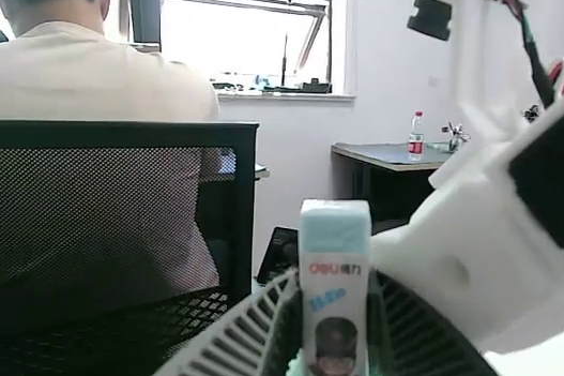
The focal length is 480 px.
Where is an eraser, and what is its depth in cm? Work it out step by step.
Location: (334, 227)
Edges: (303, 321), (365, 321)
Apparent size = 365 - 303 = 62 px
Real size ≈ 1.6 cm
Distance from the camera = focal length * real size / apparent size = 480 * 1.6 / 62 = 12.4 cm
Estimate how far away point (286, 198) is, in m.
2.545
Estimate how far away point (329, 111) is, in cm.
259.5
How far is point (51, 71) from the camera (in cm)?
67.5
